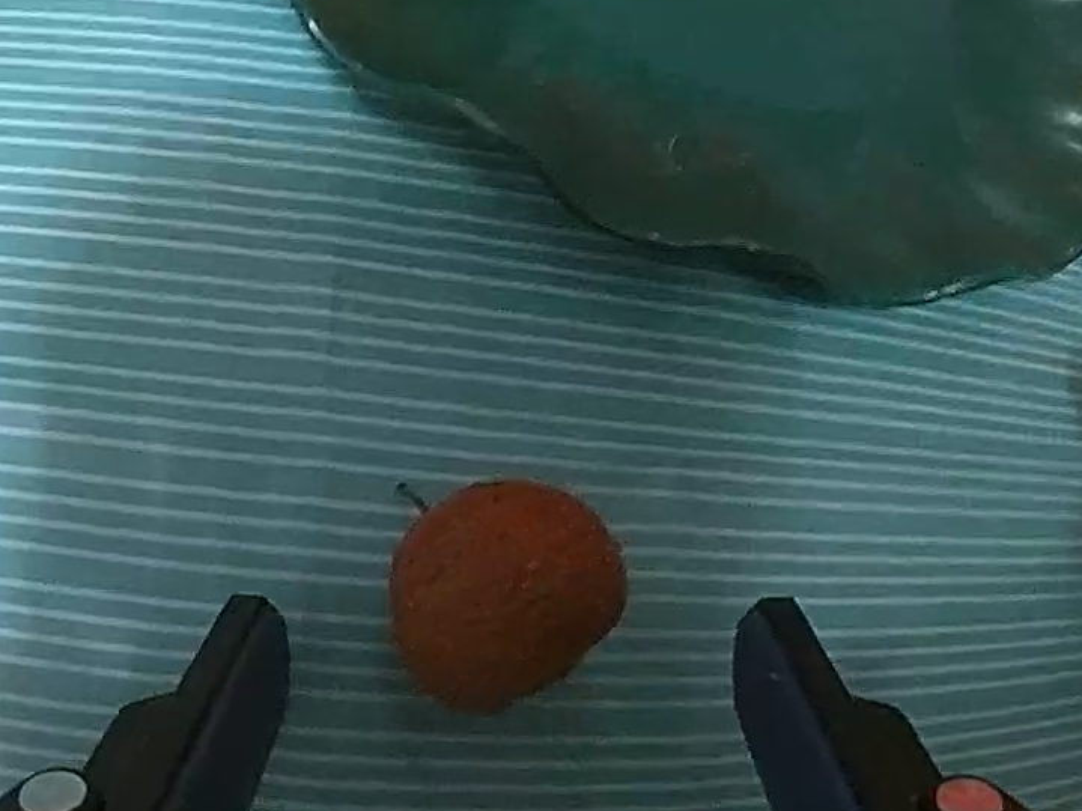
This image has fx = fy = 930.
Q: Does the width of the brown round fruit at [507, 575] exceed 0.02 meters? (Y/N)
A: Y
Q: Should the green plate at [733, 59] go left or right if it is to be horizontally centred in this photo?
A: left
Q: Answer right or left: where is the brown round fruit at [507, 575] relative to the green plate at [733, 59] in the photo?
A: left
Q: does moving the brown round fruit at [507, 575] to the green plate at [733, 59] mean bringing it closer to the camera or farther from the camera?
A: farther
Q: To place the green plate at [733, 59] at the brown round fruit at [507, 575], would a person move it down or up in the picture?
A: down
